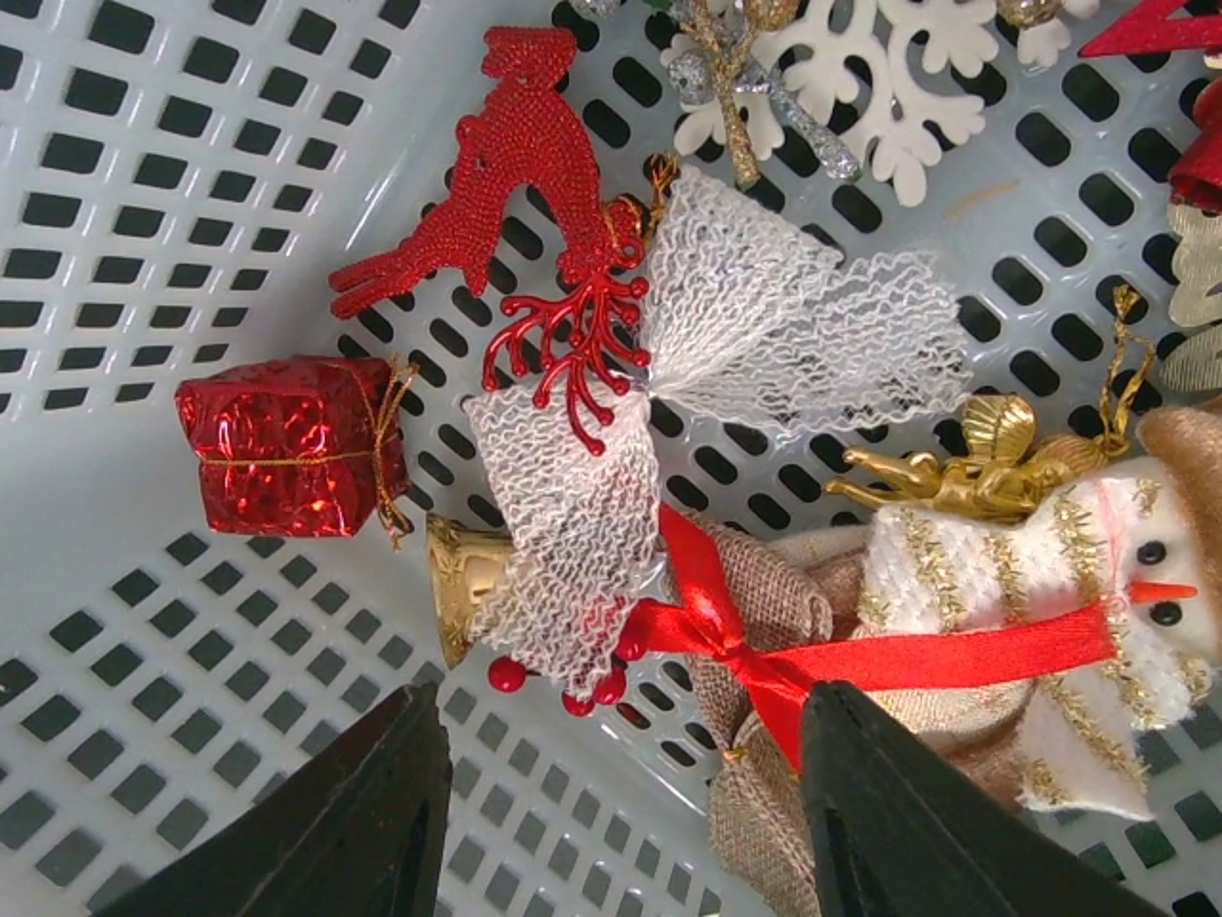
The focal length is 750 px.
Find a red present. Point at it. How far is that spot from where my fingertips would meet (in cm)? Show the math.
Where the fingertips would meet: at (624, 721), depth ≈ 9.6 cm
Red present: at (294, 438), depth ≈ 14.6 cm
Forward = object depth - fingertip depth = 14.6 - 9.6 = 5.0 cm
Right of the fingertips ≈ -6.3 cm
Down from the fingertips ≈ -3.8 cm
Straight-line distance = √(forward² + right² + down²) = √(5.0² + (-6.3)² + (-3.8)²) = 8.9 cm
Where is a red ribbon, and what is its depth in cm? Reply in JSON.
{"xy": [701, 625], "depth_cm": 14.8}
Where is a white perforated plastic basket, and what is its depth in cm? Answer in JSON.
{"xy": [205, 153], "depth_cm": 12.5}
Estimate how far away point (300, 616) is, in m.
0.17
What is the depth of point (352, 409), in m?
0.15
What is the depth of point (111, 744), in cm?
13.9
